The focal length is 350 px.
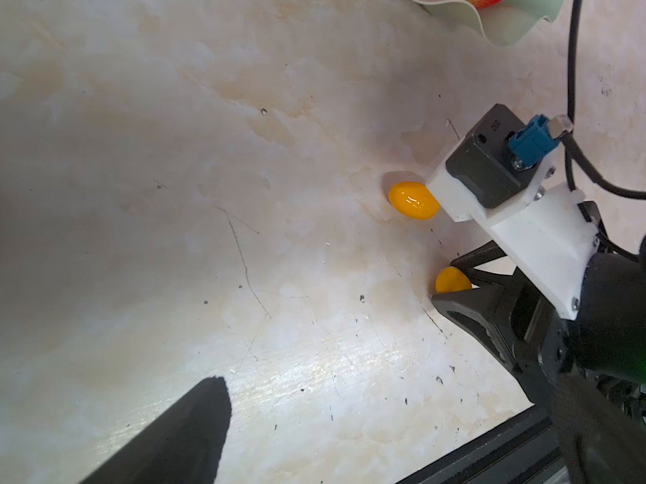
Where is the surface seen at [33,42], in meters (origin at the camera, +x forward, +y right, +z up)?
(0.171, -0.125, 0.083)

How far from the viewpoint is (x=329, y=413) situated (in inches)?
8.95

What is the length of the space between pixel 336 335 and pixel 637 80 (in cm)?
51.0

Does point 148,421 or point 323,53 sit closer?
point 148,421

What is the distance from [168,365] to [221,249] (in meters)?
0.06

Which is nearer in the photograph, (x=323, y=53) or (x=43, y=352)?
(x=43, y=352)

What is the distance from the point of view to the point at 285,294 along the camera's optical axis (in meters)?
0.21

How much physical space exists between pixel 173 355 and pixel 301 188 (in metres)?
0.10

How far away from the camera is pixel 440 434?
0.855 ft

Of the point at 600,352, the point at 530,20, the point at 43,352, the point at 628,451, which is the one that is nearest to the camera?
the point at 628,451

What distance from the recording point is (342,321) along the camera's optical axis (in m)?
0.23

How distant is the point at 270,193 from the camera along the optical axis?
0.21m

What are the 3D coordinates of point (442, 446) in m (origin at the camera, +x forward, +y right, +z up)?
(0.261, 0.090, -0.140)

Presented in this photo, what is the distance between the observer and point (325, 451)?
0.746 feet

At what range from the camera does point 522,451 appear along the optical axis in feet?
0.95

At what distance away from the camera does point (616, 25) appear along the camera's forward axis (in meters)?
0.36

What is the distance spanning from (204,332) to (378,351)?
0.353ft

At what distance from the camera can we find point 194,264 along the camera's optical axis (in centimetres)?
19.7

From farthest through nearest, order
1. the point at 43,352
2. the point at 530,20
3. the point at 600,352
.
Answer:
1. the point at 530,20
2. the point at 43,352
3. the point at 600,352

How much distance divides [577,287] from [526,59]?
24.6 centimetres

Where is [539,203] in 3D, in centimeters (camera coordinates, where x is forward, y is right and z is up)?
(14.6, 10.1, 1.7)

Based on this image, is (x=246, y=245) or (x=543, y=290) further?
(x=246, y=245)

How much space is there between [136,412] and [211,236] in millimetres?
82
